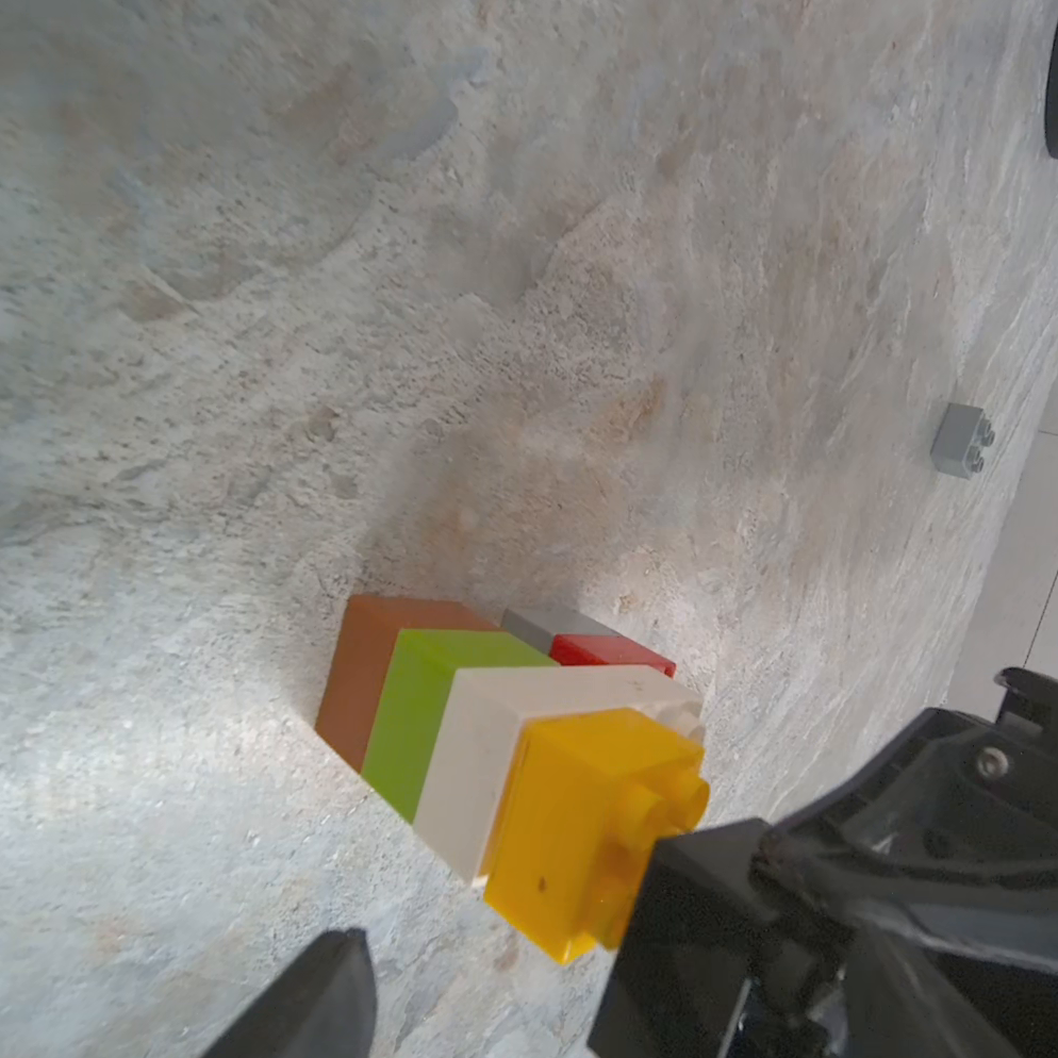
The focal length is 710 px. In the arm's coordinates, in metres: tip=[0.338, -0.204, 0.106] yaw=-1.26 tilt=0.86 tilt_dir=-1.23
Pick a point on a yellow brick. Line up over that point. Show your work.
Yellow brick: pixel (584, 823)
Going straight down, the gripper lands at: (286, 684)
Offset right in the image ≈ 0.011 m
Offset up in the image ≈ 0.003 m
Image right, in the arm's axes = (cos(yaw), sin(yaw)) = (cos(-1.26), sin(-1.26)) = (0.306, -0.952)
Image up, in the arm's axes = (-sin(yaw), cos(yaw)) = (0.952, 0.306)
Move = offset right × image right + offset up × image up = 0.011 × (0.306, -0.952) + 0.003 × (0.952, 0.306) = (0.006, -0.010) m
Target = tip + move = (0.338, -0.204) + (0.006, -0.010) = (0.344, -0.214) m
Distance to move = √(0.006² + (-0.010)²) = 0.012 m
Lined up to begin with (within 0.02 m)? 0.012 < 0.02, so yes
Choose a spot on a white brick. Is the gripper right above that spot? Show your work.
White brick: pixel (495, 744)
Going straight down, the gripper lands at: (286, 684)
Offset right in the image ≈ 0.011 m
Offset up in the image ≈ 0.006 m (measured parallel to the ground, though from here the point appears below the landing spot)
Image right, in the arm's axes = (cos(yaw), sin(yaw)) = (cos(-1.26), sin(-1.26)) = (0.306, -0.952)
Image up, in the arm's axes = (-sin(yaw), cos(yaw)) = (0.952, 0.306)
Move = offset right × image right + offset up × image up = 0.011 × (0.306, -0.952) + 0.006 × (0.952, 0.306) = (0.009, -0.009) m
Target = tip + move = (0.338, -0.204) + (0.009, -0.009) = (0.347, -0.213) m
Distance to move = √(0.009² + (-0.009)²) = 0.013 m
Lined up (within 0.02 m)? 0.013 < 0.02, so yes
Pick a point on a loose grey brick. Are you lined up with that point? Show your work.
Loose grey brick: pixel (962, 441)
Going straight down, the gripper lands at: (286, 684)
Offset right in the image ≈ 0.379 m
Offset up in the image ≈ -0.037 m (measured parallel to the ground, though from here the point appears above the landing spot)
Image right, in the arm's axes = (cos(yaw), sin(yaw)) = (cos(-1.26), sin(-1.26)) = (0.306, -0.952)
Image up, in the arm's axes = (-sin(yaw), cos(yaw)) = (0.952, 0.306)
Move = offset right × image right + offset up × image up = 0.379 × (0.306, -0.952) + (-0.037) × (0.952, 0.306) = (0.081, -0.372) m
Target = tip + move = (0.338, -0.204) + (0.081, -0.372) = (0.419, -0.576) m
Distance to move = √(0.081² + (-0.372)²) = 0.381 m
Lined up (within 0.02 m)? 0.381 ≥ 0.02, so no
